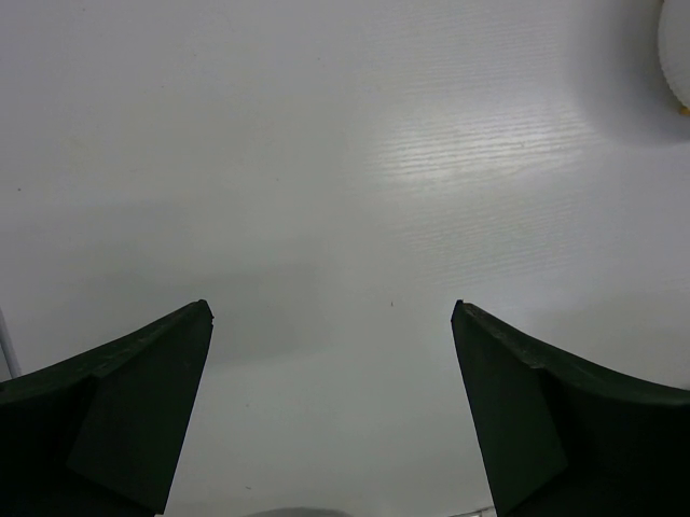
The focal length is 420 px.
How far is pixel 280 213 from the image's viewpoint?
0.325 metres

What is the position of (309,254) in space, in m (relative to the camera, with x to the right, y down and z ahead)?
(-0.031, -0.003, 0.332)

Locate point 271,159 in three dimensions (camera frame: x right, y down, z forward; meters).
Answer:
(-0.059, -0.075, 0.318)

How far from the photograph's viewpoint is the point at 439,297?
1.130 ft

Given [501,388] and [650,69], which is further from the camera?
[650,69]

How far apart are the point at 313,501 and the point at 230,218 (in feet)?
0.842

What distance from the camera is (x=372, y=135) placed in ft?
1.048

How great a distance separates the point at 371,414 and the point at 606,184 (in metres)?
0.270

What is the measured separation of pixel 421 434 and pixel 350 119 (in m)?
0.269

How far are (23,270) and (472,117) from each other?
0.363 meters

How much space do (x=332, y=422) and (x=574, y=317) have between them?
22.4 centimetres

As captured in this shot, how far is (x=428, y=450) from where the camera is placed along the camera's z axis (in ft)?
1.209

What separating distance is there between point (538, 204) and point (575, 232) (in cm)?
4.0

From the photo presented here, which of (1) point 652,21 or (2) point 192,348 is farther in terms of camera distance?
(1) point 652,21

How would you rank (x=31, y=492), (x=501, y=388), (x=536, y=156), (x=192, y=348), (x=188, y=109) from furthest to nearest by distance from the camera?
(x=536, y=156) > (x=188, y=109) > (x=192, y=348) > (x=501, y=388) > (x=31, y=492)

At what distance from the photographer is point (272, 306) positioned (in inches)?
13.26

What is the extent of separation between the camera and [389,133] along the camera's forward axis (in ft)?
1.049

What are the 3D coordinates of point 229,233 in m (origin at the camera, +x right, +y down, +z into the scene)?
(-0.092, -0.020, 0.325)

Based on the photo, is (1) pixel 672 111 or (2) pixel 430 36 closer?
(2) pixel 430 36

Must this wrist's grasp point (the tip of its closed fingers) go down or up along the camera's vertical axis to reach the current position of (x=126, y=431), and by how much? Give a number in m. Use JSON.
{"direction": "down", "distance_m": 0.020}

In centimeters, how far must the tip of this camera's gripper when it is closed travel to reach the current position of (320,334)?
19.9

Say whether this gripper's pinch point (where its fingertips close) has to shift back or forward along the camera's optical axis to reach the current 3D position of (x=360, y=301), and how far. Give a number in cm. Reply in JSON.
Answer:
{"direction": "forward", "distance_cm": 19.2}

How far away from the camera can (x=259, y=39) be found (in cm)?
30.2

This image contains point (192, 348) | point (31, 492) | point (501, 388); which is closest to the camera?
point (31, 492)

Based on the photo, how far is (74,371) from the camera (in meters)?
0.086

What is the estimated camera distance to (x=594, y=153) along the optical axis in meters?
0.333

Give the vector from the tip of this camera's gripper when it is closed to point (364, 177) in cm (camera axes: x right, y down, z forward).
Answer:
(1.9, -8.1, 17.5)
